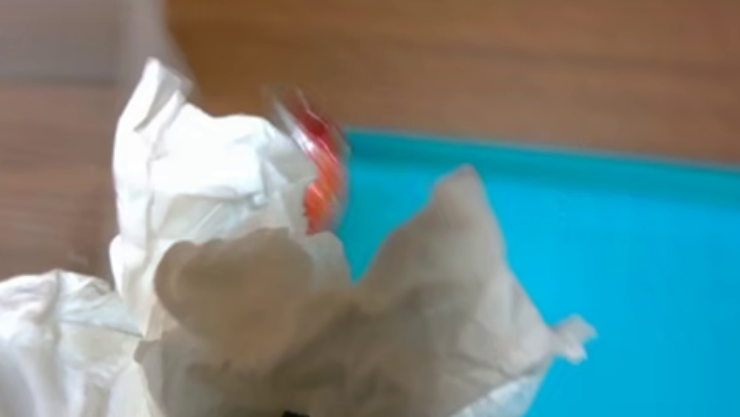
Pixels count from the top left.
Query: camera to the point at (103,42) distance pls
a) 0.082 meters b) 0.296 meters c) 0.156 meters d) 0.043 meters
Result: b)
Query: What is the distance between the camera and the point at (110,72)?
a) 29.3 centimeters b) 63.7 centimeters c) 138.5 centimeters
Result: a)
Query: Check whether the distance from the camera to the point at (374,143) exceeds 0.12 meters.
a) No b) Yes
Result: b)
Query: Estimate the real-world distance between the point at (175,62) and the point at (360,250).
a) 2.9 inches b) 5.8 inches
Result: b)
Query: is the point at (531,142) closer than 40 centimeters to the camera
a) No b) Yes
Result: b)
